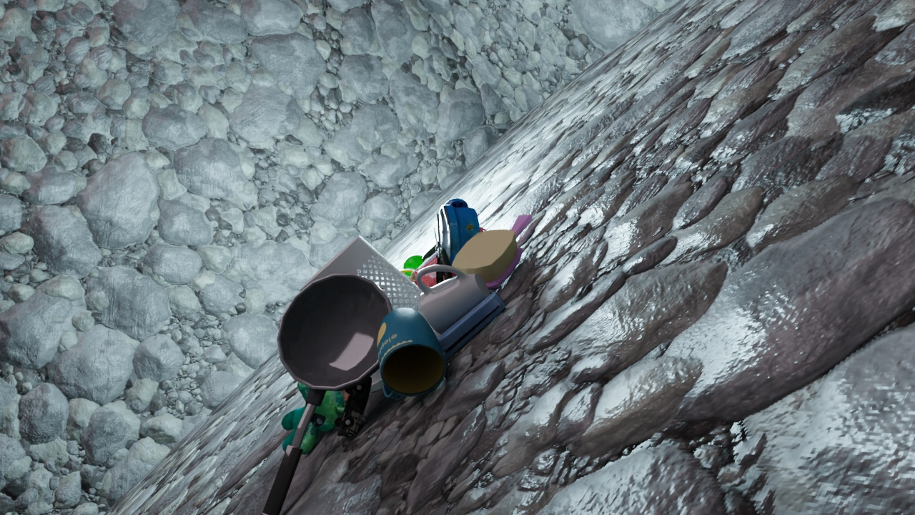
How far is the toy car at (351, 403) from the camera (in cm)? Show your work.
Edges: (365, 377), (350, 437)
True size across the line of sight ≈ 9.0 cm
Apparent size = √((365 − 350)² + (437 − 377)²) = 62 px
Focal length ≈ 660 px
Depth = focal length × true size ÷ apparent size = 660 × 9.0 ÷ 62 = 95.8 cm
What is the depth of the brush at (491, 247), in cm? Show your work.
Edges: (530, 215), (486, 285)
True size across the line of sight ≈ 13.7 cm
Apparent size = √((530 − 486)² + (285 − 215)²) = 83 px
Depth = focal length × true size ÷ apparent size = 660 × 13.7 ÷ 83 = 108.9 cm
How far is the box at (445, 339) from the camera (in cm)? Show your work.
Edges: (388, 397), (505, 304)
True size across the line of sight ≈ 21.1 cm
Apparent size = √((505 − 388)² + (397 − 304)²) = 149 px
Depth = focal length × true size ÷ apparent size = 660 × 21.1 ÷ 149 = 93.5 cm
